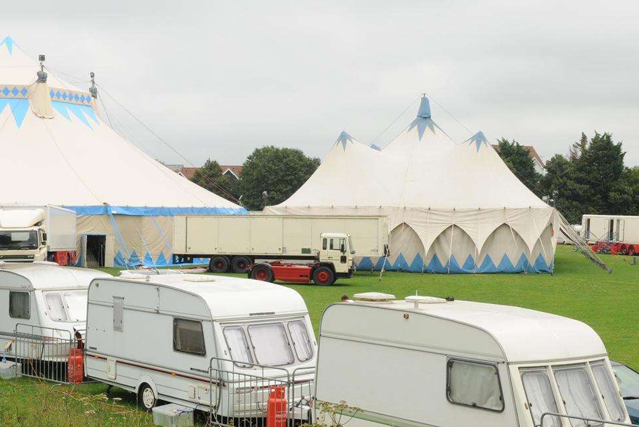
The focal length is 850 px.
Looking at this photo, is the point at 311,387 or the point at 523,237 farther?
the point at 523,237

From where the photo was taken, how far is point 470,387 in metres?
8.86

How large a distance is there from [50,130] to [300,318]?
104 ft

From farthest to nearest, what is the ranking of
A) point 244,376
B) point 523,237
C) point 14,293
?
point 523,237, point 14,293, point 244,376

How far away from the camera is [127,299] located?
13.3m

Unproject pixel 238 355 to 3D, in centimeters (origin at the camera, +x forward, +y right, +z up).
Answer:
(1172, -113, -198)

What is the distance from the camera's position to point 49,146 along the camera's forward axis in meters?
39.8

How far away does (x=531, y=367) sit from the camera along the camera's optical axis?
28.4ft

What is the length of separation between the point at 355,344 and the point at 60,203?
96.1ft

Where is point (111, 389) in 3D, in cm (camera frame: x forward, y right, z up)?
(1472, -367, -311)

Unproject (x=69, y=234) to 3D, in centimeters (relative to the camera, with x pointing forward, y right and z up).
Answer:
(3381, -1016, -84)

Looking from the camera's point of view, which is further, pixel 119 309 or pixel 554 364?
pixel 119 309

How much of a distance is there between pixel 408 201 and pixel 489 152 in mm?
4855

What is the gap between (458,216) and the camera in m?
40.9

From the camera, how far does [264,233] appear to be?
36.2m

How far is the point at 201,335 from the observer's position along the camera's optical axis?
39.0 feet

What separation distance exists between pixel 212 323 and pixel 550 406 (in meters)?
4.90

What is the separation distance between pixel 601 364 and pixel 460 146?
35.0 metres

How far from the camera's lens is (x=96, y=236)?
37819mm

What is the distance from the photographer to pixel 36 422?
31.0 ft

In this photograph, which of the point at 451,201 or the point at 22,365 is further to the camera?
the point at 451,201

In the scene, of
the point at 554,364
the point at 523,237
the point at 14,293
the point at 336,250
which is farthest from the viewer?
the point at 523,237

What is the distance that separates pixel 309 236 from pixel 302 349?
23.3 meters
